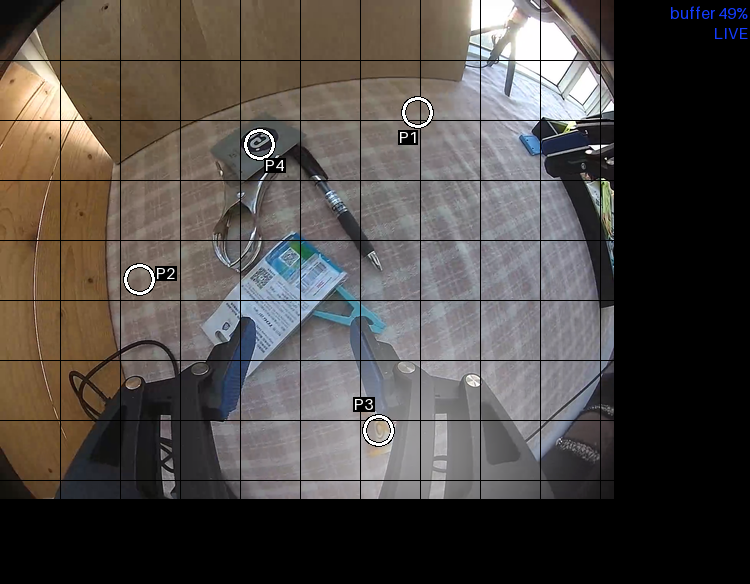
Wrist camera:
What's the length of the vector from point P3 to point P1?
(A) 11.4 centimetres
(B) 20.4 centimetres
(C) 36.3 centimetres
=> C
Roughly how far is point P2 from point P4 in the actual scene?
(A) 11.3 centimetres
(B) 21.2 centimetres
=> B
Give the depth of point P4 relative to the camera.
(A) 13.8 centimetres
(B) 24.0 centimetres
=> B
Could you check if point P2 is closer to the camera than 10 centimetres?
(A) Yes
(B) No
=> B
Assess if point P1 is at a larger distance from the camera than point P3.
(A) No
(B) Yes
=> B
